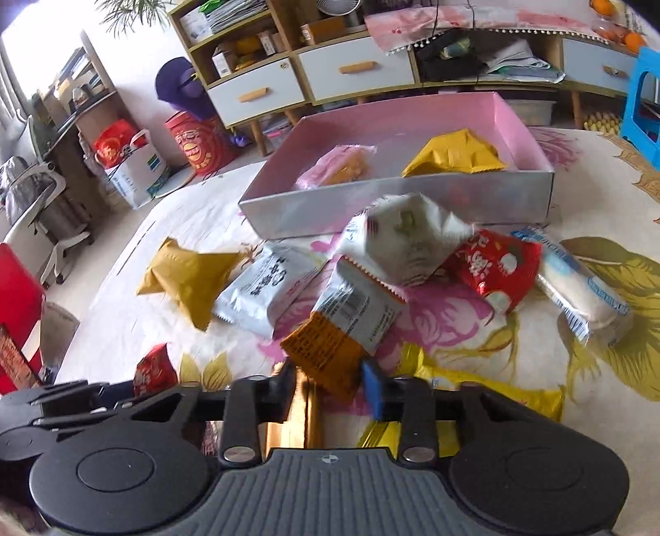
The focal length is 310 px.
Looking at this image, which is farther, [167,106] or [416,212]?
[167,106]

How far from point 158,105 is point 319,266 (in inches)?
66.44

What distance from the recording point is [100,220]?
1699 millimetres

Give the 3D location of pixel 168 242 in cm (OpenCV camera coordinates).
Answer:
(-16.1, -4.8, 26.9)

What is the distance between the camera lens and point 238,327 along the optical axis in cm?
22.6

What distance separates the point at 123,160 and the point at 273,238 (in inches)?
59.98

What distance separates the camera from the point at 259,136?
1.147 m

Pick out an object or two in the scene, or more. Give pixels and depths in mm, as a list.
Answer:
- pink box [302, 212]: 239 mm
- red packet [494, 268]: 155 mm
- yellow packet [453, 156]: 185 mm
- puffy white bag [408, 238]: 167 mm
- orange-and-white packet [350, 322]: 140 mm
- long white bar [581, 292]: 129 mm

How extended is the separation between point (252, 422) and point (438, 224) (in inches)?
5.63

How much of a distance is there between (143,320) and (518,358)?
0.326 m

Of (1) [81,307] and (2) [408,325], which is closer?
(2) [408,325]

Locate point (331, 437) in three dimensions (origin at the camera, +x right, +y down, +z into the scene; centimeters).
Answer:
(0.0, 7.8, 15.0)

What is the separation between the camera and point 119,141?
3.801ft

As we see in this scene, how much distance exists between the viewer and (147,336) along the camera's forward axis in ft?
0.844

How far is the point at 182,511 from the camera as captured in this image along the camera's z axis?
0.036 meters

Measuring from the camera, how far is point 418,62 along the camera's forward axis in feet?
2.498

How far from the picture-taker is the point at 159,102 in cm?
122.3
